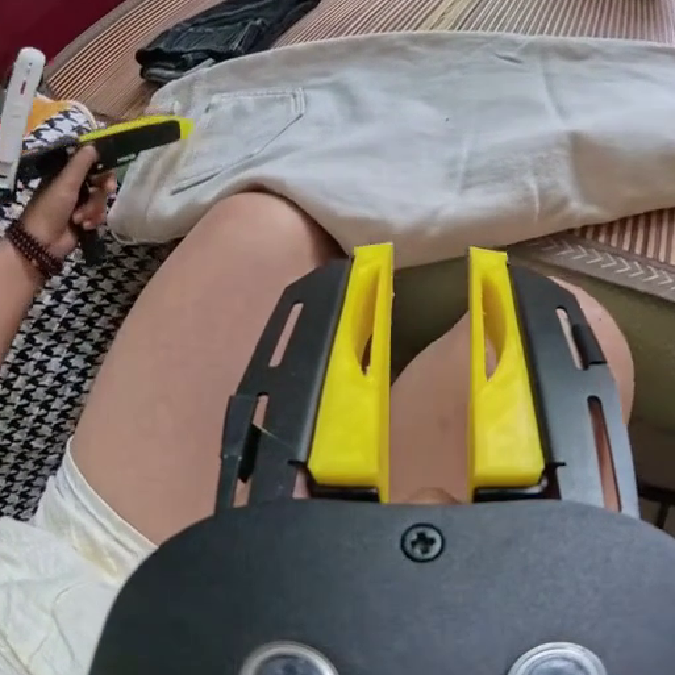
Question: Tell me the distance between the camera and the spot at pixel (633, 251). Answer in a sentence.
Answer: The depth is 21.6 cm.

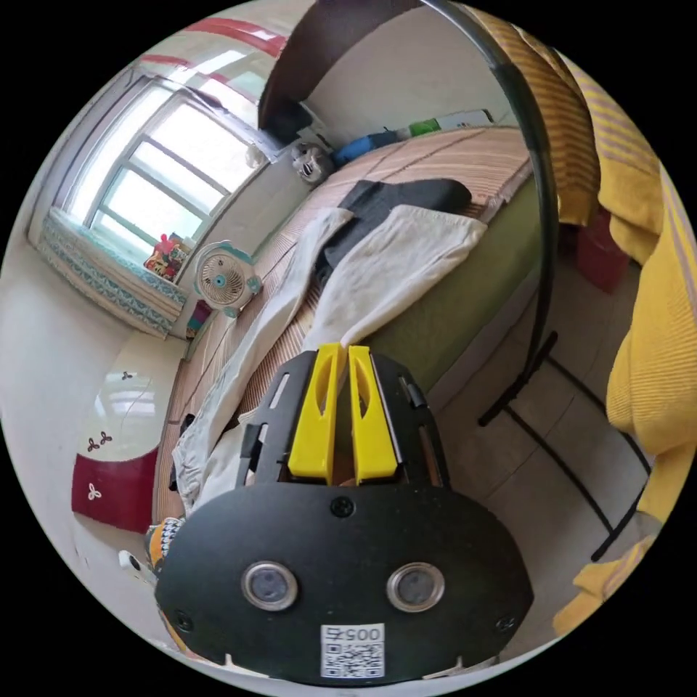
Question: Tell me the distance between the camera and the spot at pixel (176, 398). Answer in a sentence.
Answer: The depth is 111.3 cm.

